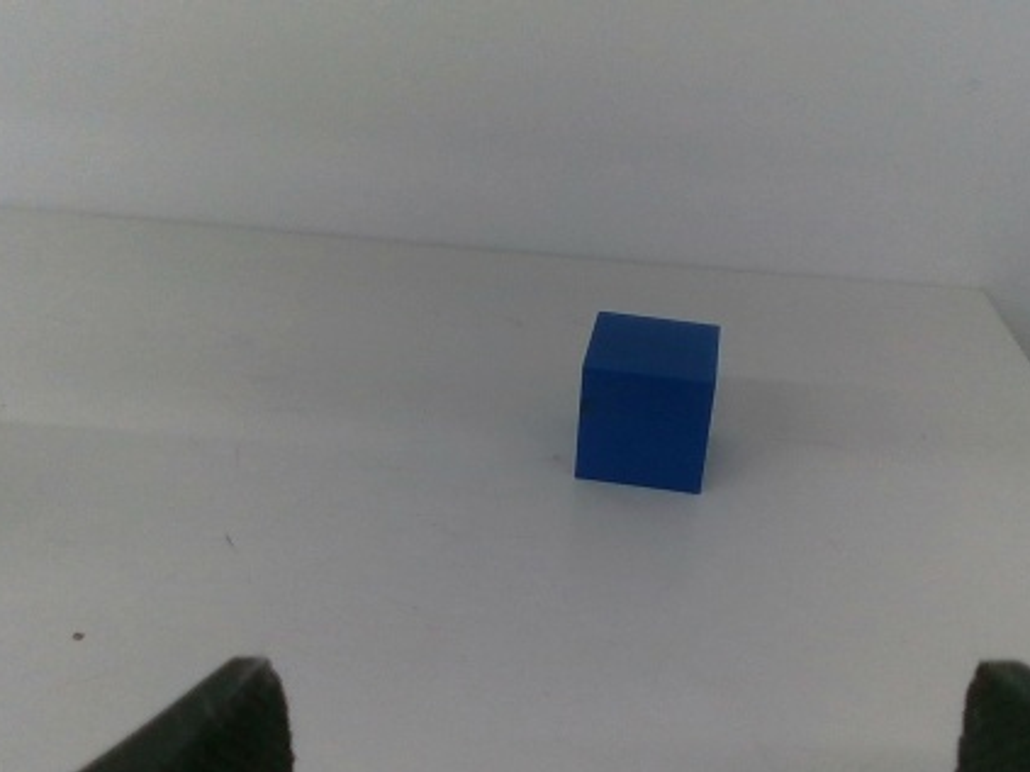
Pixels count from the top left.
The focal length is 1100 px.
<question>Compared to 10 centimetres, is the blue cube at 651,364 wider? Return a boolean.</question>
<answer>false</answer>
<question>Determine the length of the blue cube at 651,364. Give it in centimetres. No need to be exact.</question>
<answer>7</answer>
